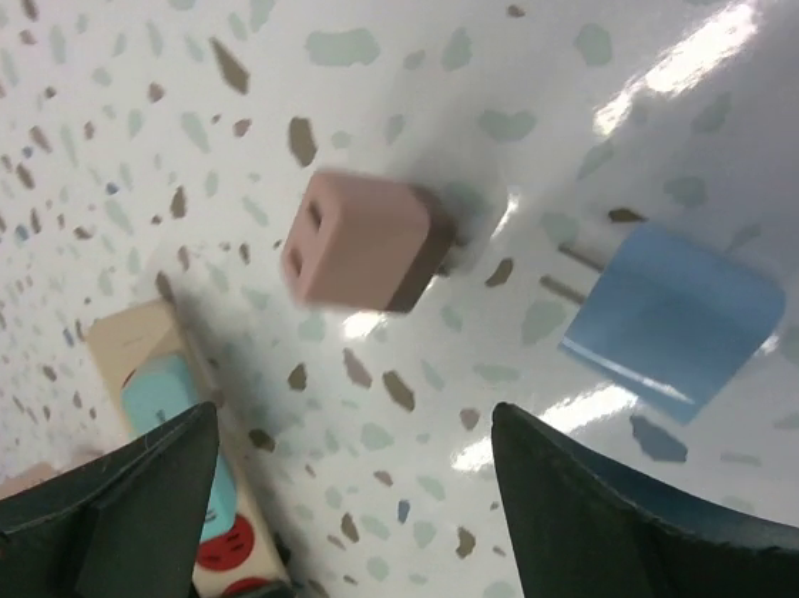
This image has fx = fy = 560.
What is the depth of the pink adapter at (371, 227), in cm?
18.4
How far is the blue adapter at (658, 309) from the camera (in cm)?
13.4
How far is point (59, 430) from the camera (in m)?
0.510
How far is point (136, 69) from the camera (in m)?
0.262
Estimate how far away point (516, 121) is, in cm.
17.4
